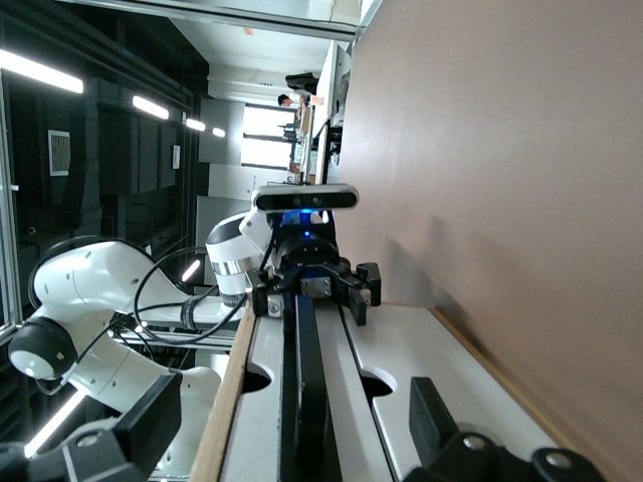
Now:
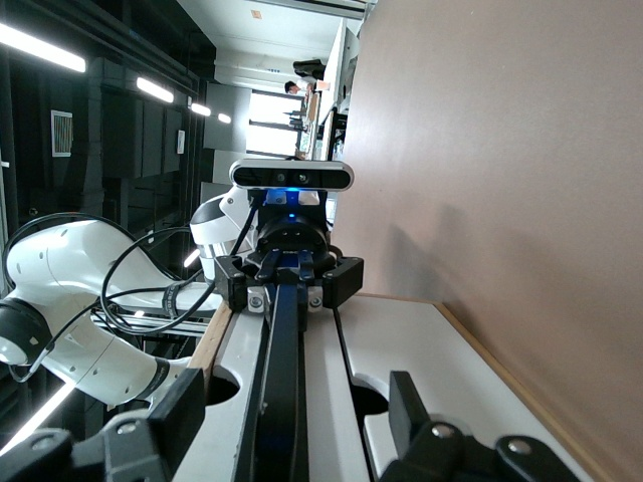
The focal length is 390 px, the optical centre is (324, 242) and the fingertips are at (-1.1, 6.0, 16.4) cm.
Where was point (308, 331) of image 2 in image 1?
[322, 332]
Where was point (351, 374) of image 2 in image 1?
[359, 367]
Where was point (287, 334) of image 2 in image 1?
[310, 334]
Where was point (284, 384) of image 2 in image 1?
[314, 371]
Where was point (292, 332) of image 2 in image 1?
[313, 333]
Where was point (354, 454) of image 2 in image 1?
[367, 423]
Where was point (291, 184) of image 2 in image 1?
[305, 206]
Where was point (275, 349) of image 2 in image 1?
[303, 346]
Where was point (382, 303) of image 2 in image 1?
[383, 308]
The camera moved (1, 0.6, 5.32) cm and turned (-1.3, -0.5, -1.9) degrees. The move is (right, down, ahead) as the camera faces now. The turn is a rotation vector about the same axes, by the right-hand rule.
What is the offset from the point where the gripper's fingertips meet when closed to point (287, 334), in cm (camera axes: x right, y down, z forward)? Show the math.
Match in image 1: (310, 334)
Lens distortion: small
Without the rotation = (310, 334) rotated by (1.3, 0.5, 1.9) degrees = (311, 324)
Disparity in x = 311 − 287 = 24 px
Pixels from centre = 311 − 324 = -13 px
Depth = (focal length × move right − pixels from centre × move ahead) / disparity = (390 × 1 − (-13) × 5.32) / 24 = (390 − (-69.16)) / 24 = 459.16 / 24 = 19.1 cm
Right of the camera = (x − centre x) × depth / focal length = (287 − 324) × 19.1 / 390 = -1.8 cm
Down from the camera = (y − centre y) × depth / focal length = (334 − 242) × 19.1 / 390 = 4.5 cm
From the fingertips = (right, down, depth) − fingertips = (-1.8, 4.5, 19.1) − (-1.1, 6.0, 16.4) = (-0.7, -1.5, 2.7) cm
Between the fingers? no
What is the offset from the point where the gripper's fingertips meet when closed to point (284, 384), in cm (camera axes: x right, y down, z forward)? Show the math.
Match in image 1: (314, 371)
Lens distortion: small
Without the rotation = (314, 371) rotated by (1.3, 0.5, 1.9) degrees = (313, 361)
Disparity in x = 313 − 284 = 29 px
Pixels from centre = 313 − 324 = -11 px
Depth = (focal length × move right − pixels from centre × move ahead) / disparity = (390 × 1 − (-11) × 5.32) / 29 = (390 − (-58.52)) / 29 = 448.52 / 29 = 15.5 cm
Right of the camera = (x − centre x) × depth / focal length = (284 − 324) × 15.5 / 390 = -1.6 cm
Down from the camera = (y − centre y) × depth / focal length = (384 − 242) × 15.5 / 390 = 5.6 cm
From the fingertips = (right, down, depth) − fingertips = (-1.6, 5.6, 15.5) − (-1.1, 6.0, 16.4) = (-0.5, -0.4, -0.9) cm
Between the fingers? yes
